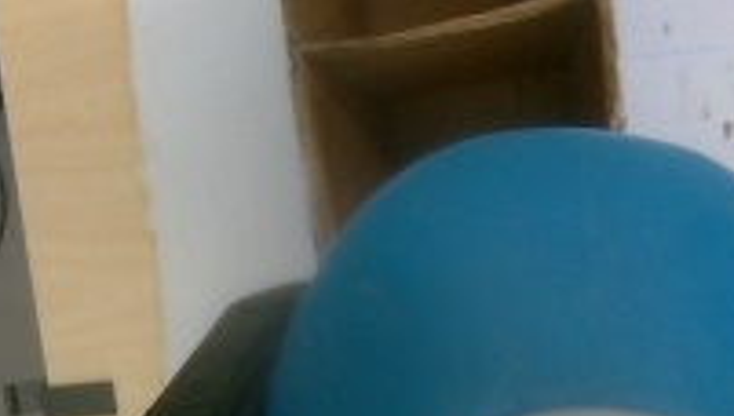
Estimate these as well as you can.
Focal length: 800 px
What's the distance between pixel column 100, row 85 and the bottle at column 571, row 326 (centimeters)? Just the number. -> 43.9
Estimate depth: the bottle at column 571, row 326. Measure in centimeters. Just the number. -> 6.8
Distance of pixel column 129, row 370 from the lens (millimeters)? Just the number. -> 465
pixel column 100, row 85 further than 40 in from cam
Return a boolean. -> False
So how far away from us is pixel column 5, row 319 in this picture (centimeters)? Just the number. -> 121.1
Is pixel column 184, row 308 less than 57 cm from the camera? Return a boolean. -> True
